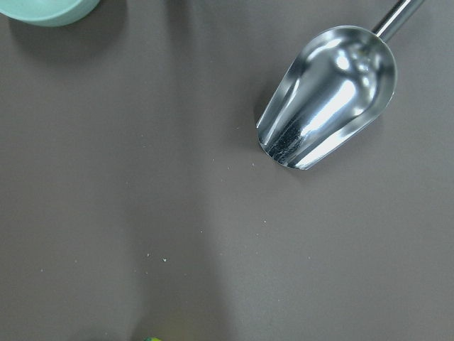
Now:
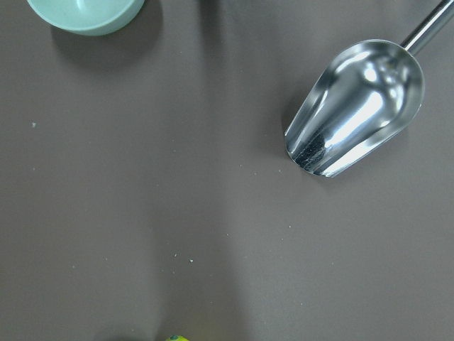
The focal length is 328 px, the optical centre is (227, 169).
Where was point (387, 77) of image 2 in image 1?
[360, 65]
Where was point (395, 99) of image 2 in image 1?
[368, 87]
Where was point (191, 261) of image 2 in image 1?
[165, 260]
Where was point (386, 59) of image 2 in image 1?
[358, 46]
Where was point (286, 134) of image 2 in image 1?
[258, 126]
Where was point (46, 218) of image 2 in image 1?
[10, 221]
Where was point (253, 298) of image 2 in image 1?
[230, 295]
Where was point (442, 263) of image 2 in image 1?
[419, 253]
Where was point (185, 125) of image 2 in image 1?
[154, 119]
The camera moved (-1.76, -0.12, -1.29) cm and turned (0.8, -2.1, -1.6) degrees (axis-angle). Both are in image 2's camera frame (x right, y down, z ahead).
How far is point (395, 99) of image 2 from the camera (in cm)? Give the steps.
In image 1: (368, 87)
Lens distortion: small
Corrected for the turn = (368, 87) rotated by (-0.8, 2.1, 1.6) degrees = (384, 95)
Shift in x = 384 - 395 = -11 px
Pixels from centre = 384 - 227 = 157 px
Depth = (focal length * move right - pixels from centre * move ahead) / shift = (328 * (-1.76) - 157 * (-1.29)) / (-11) = (-577.28 - (-202.53)) / (-11) = -374.75 / (-11) = 34.1 cm
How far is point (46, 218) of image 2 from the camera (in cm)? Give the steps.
In image 1: (10, 221)
Lens distortion: small
Corrected for the turn = (10, 221) rotated by (-0.8, 2.1, 1.6) degrees = (25, 219)
Shift in x = 25 - 46 = -21 px
Pixels from centre = 25 - 227 = -202 px
Depth = (focal length * move right - pixels from centre * move ahead) / shift = (328 * (-1.76) - (-202) * (-1.29)) / (-21) = (-577.28 - 260.58) / (-21) = -837.86 / (-21) = 39.9 cm
